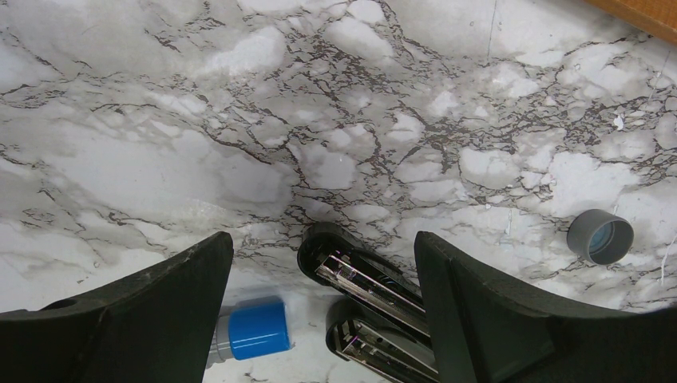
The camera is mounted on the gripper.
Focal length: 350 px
Quick one: is the small blue cap at (257, 325) under 0.05 meters wide? Reply YES or NO. Answer: YES
If you stretched a string from the grey bottle cap at (600, 235) straight to the small blue cap at (257, 325), how long would it be? In m, please. Answer: About 0.223 meters
